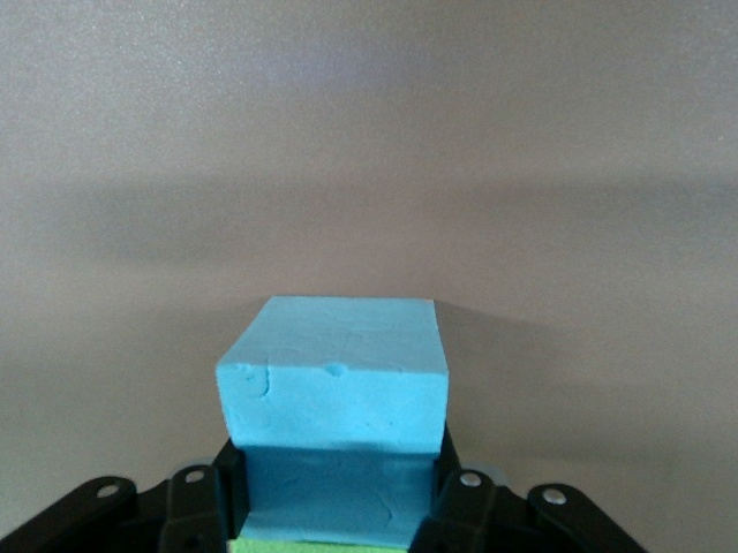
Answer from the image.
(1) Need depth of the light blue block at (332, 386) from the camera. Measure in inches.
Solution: 4.6in
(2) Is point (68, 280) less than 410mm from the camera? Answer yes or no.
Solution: yes
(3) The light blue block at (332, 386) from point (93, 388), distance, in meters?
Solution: 0.136m
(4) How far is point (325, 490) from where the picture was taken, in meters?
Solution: 0.128m
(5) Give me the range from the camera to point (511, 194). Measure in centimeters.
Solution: 14.7cm
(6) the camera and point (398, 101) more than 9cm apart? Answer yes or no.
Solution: yes
